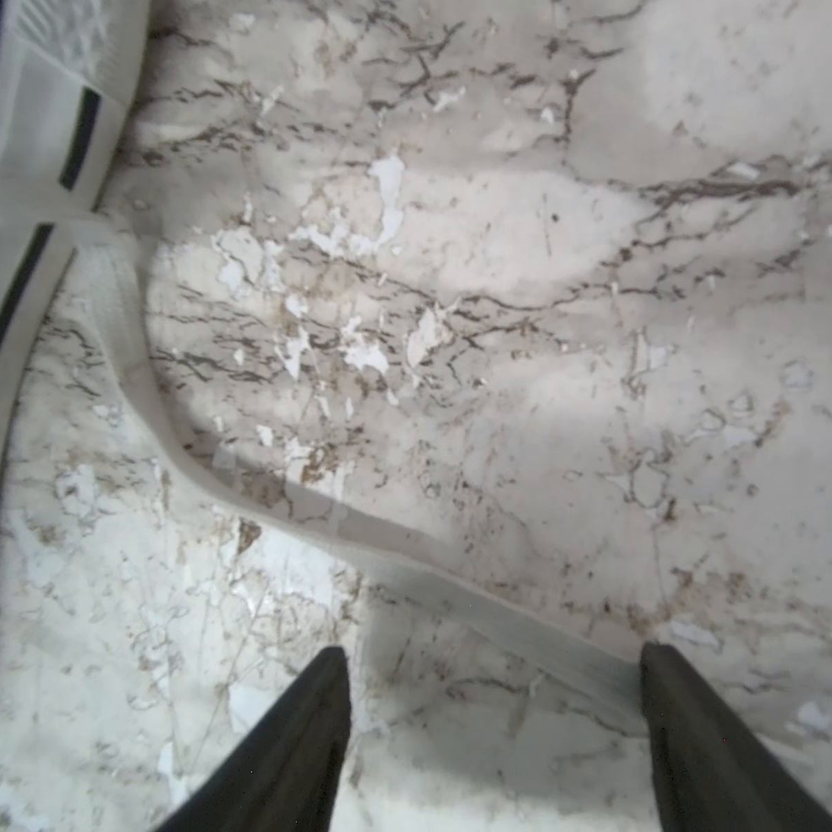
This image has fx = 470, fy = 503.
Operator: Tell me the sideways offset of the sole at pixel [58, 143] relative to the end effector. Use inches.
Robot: 3.4 in to the left
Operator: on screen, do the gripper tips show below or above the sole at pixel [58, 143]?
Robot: below
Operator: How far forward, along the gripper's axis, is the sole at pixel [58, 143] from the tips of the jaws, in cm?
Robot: approximately 4.2 cm
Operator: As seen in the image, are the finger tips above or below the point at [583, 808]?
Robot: above
